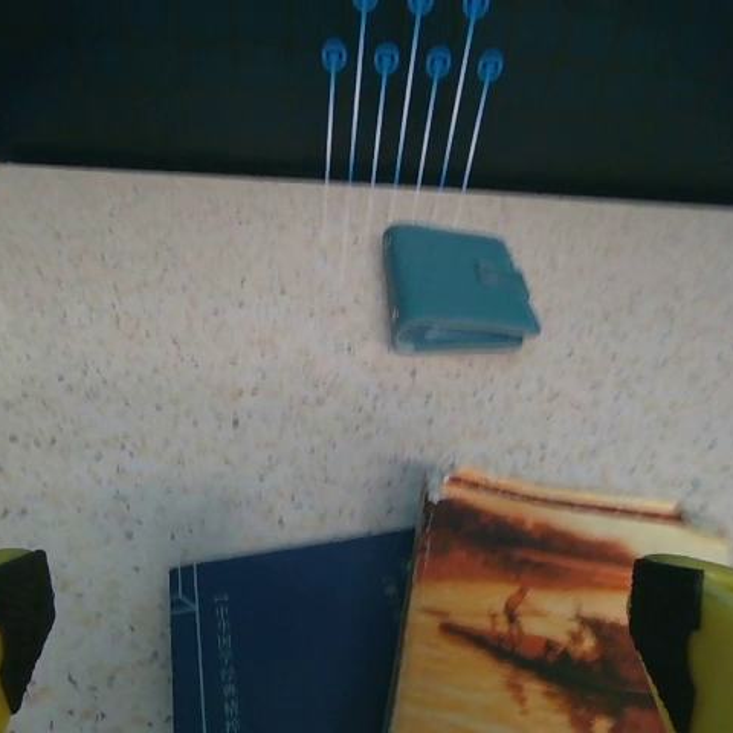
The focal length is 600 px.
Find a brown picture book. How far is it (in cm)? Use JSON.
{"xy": [526, 611], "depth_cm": 18.6}
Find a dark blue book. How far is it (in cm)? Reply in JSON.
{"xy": [281, 642], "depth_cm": 19.6}
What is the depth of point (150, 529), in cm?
23.6
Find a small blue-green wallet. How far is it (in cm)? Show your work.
Position in the image: (457, 290)
Edges: (387, 288), (527, 288)
Span in pixels = 527 - 387 = 140 px
Physical span ≈ 8.0 cm
Distance = focal length · physical span / span in pixels = 600 · 8.0 / 140 = 34.3 cm
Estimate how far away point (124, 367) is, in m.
0.30
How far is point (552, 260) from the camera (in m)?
0.39
